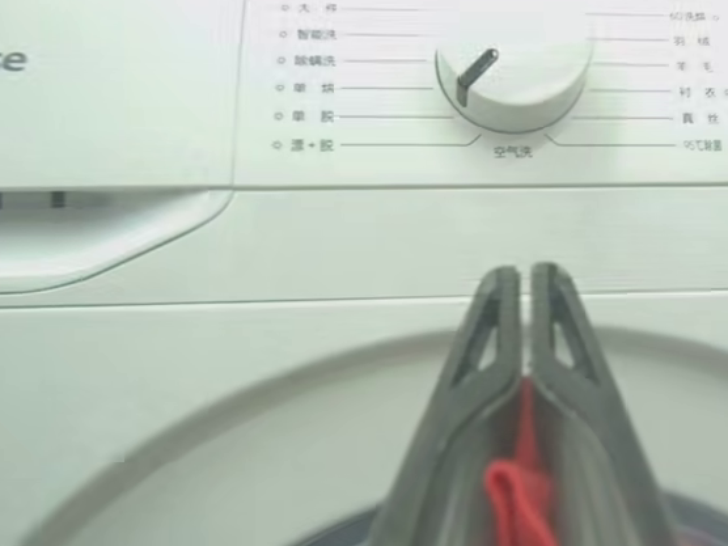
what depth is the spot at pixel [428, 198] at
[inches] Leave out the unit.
9.1
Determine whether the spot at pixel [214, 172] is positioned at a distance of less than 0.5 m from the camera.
Yes
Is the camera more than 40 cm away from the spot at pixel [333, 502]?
No
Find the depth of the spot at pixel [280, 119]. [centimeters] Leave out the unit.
24.2
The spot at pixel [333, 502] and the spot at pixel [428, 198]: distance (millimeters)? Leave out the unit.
120
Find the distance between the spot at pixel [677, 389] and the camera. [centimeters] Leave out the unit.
22.9
